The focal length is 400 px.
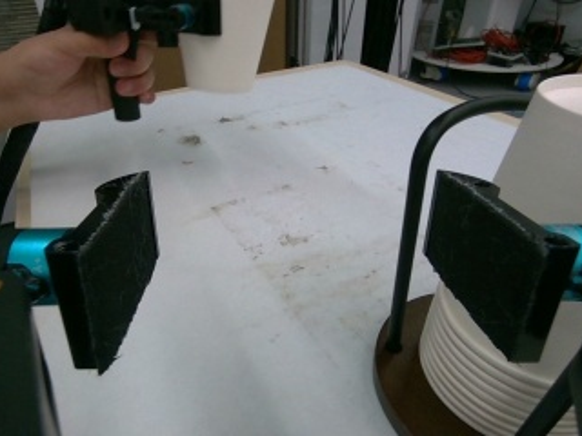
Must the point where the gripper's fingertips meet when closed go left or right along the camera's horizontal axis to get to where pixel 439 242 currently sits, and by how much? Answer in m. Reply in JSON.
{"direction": "right", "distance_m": 0.039}

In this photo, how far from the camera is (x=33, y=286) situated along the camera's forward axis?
0.07 metres

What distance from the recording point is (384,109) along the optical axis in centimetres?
51.5

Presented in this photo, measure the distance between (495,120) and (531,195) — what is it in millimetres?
408

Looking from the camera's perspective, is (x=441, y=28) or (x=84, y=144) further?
(x=441, y=28)

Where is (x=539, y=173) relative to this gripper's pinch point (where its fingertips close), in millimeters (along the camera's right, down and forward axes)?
(75, -20, 13)

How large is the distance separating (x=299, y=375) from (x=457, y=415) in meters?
0.07

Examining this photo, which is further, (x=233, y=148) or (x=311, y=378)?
(x=233, y=148)

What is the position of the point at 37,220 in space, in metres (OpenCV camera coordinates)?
(-0.209, 0.002, 0.309)

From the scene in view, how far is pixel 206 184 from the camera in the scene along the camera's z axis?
0.36 meters

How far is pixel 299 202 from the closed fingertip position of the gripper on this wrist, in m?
0.22

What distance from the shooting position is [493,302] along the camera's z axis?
0.09 metres

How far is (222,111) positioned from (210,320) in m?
0.35

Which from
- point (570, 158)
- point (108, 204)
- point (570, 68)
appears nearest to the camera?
point (108, 204)

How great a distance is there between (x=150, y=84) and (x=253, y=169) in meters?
0.12

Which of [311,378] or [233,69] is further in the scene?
[233,69]

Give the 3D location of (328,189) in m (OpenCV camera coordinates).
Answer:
(0.032, -0.025, 0.351)

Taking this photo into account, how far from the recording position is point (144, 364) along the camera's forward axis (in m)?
0.20

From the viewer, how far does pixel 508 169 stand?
138 mm

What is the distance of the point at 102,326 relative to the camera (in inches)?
3.01

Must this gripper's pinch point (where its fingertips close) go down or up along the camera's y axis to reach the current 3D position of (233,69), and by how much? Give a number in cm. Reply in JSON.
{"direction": "up", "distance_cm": 11.4}

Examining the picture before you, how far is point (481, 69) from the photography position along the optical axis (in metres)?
2.72

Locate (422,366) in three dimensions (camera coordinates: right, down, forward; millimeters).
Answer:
(63, 72, 196)

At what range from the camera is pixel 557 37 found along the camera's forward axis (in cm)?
307.3

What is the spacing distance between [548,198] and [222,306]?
0.17 m

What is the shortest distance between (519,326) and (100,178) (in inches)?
14.53

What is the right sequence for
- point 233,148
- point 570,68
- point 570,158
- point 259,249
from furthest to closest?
point 570,68
point 233,148
point 259,249
point 570,158
